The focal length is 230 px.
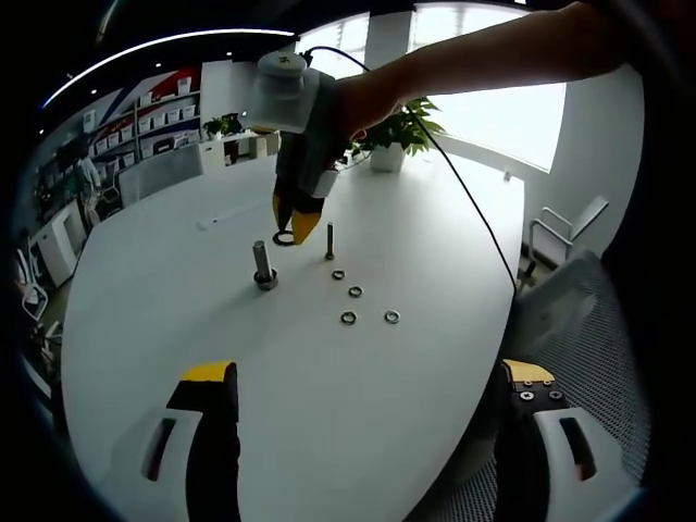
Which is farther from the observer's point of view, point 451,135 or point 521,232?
point 451,135

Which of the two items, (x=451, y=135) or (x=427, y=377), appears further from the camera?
(x=451, y=135)

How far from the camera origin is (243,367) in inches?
8.08

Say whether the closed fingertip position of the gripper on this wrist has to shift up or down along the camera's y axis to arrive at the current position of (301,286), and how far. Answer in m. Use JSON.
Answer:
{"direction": "up", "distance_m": 0.030}

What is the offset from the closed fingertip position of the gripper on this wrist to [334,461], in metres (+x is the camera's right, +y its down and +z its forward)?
(-0.026, 0.108, 0.027)

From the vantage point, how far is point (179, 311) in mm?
244

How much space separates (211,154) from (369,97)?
253.4 cm

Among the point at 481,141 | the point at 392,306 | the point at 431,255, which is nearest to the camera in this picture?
the point at 392,306

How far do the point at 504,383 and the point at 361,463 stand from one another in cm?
14.6

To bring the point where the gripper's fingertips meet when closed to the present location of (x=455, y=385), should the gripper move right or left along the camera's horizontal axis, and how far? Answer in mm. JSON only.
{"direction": "right", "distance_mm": 98}

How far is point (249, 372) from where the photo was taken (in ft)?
0.661

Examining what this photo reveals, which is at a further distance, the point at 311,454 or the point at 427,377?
the point at 427,377

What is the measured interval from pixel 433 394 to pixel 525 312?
20.3 centimetres

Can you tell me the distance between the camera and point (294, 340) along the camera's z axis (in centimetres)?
24.2

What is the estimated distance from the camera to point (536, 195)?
1.891 meters

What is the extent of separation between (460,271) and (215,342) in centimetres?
38.5

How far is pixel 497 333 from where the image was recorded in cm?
26.8

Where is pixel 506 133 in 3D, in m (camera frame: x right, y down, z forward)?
(1.590, -1.452, 1.837)

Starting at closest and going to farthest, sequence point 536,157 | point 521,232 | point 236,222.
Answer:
1. point 236,222
2. point 521,232
3. point 536,157

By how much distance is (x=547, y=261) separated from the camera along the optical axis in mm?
1123

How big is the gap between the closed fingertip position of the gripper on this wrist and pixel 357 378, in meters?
0.113

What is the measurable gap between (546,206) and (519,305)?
247.0cm

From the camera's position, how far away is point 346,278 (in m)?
0.335

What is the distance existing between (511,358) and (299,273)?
1.069 feet

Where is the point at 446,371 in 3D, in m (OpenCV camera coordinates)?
(0.095, 0.116, 0.224)

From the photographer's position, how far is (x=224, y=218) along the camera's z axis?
0.464 m

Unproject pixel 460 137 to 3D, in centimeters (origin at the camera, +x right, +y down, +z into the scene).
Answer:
(115.7, -148.8, 219.1)
